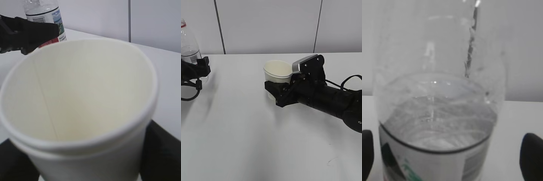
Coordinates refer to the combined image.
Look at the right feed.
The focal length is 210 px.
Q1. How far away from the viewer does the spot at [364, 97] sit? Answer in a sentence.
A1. The estimated depth of the spot at [364, 97] from the camera is 319mm.

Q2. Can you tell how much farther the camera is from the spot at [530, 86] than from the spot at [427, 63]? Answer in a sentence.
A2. From the camera, the spot at [530, 86] is more distant than the spot at [427, 63] by 50mm.

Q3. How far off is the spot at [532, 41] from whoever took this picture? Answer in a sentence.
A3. The range from the camera to the spot at [532, 41] is 334mm.

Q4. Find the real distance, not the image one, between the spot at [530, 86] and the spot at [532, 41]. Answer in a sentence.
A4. The distance from the spot at [530, 86] to the spot at [532, 41] is 86mm.

